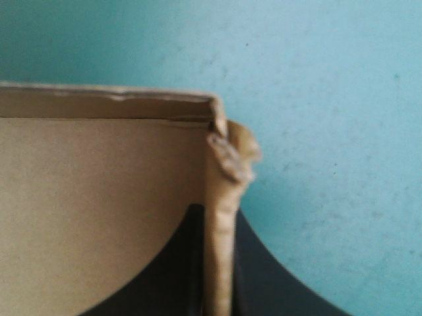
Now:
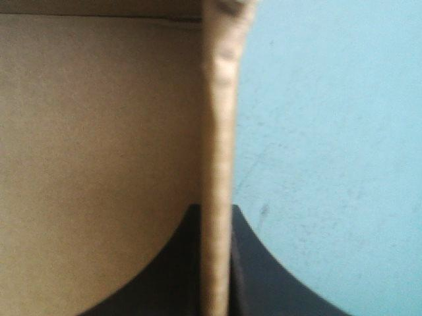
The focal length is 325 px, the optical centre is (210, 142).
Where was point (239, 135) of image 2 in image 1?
[352, 225]
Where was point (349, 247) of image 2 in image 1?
out of view
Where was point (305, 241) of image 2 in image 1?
out of view
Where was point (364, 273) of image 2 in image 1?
out of view
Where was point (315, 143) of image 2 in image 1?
out of view
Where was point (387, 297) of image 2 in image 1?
out of view
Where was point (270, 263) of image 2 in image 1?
on the gripper
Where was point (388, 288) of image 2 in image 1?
out of view
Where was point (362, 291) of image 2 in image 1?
out of view
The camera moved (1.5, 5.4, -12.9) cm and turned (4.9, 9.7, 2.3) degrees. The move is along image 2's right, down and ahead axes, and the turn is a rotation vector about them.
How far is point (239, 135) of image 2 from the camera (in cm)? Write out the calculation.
In image 1: (352, 225)
Lens distortion: small
With the camera's turn undone = (352, 225) rotated by (-4.9, -9.7, -2.3) degrees = (297, 245)
Parallax in y = 245 − 135 = 110 px
Pixels from centre = 245 − 142 = 103 px
Depth = (focal length × move down − pixels from centre × move ahead) / parallax = (325 × 5.4 − 103 × (-12.9)) / 110 = (1755 − (-1328.7)) / 110 = 3083.7 / 110 = 28.0 cm
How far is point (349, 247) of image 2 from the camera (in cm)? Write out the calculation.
In image 1: out of view, so can't triangulate
Depth ≈ 29.9 cm
